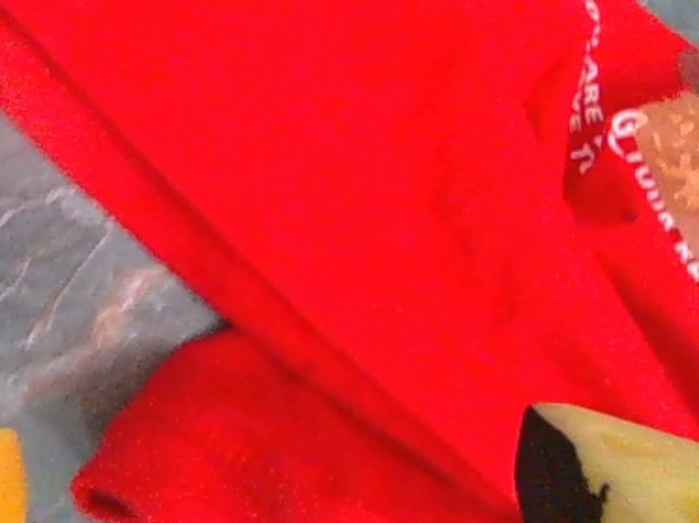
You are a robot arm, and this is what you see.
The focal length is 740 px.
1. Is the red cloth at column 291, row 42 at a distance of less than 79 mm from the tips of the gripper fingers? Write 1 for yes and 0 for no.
0
